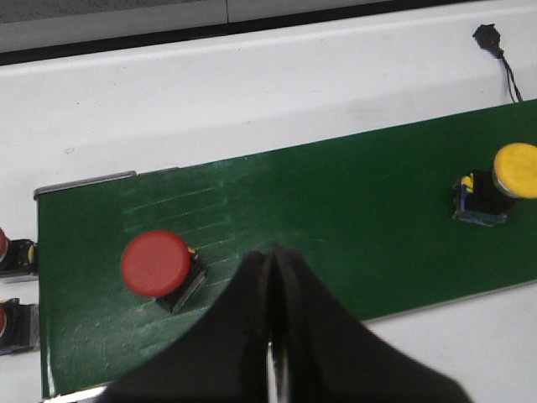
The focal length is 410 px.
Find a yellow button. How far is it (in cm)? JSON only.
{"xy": [515, 161], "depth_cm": 27.8}
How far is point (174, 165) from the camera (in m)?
0.410
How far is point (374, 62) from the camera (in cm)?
46.9
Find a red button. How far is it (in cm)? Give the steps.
Position in the image: (155, 259)
Opposite edges: (121, 263), (190, 263)
Apparent span = 190 - 121 = 69 px
Physical span ≈ 4.0 cm
Depth = focal length × physical span / apparent span = 410 × 4.0 / 69 = 23.8 cm
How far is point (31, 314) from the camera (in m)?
0.337
